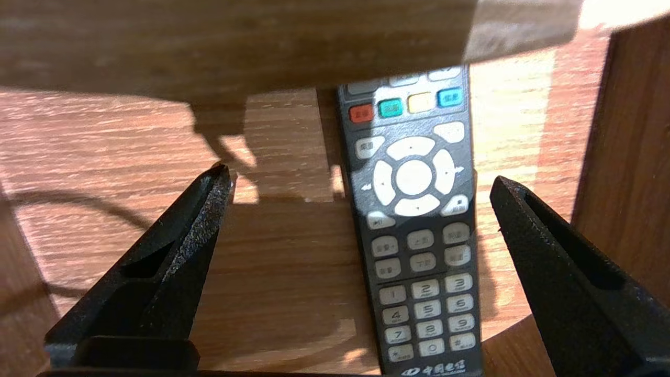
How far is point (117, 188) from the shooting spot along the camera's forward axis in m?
0.15

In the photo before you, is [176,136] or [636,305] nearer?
[636,305]

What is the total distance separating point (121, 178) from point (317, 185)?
0.271ft

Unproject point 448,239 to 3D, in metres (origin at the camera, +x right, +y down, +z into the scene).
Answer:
(0.046, 0.018, 0.140)

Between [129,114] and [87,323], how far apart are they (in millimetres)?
101

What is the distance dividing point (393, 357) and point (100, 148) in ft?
0.51

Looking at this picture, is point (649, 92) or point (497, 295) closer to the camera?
point (649, 92)

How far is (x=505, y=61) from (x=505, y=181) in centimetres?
5.6

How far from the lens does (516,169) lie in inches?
5.98

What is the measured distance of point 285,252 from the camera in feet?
0.52

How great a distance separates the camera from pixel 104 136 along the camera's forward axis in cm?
13.9

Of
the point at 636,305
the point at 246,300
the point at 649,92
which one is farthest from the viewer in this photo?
the point at 246,300

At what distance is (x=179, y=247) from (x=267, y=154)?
0.234 feet

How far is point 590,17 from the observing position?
0.13 meters

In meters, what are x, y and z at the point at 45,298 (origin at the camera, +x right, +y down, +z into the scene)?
(-0.135, 0.048, 0.159)

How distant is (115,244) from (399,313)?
0.428ft

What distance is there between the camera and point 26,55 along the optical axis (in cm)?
12.9

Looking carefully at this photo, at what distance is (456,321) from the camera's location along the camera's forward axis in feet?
0.50

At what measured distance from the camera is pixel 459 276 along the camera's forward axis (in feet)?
0.48

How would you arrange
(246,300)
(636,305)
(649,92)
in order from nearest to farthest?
(636,305)
(649,92)
(246,300)

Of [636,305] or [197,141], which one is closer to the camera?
[636,305]

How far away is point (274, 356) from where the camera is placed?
18.0cm

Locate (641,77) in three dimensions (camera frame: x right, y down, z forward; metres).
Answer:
(0.111, -0.042, 0.124)
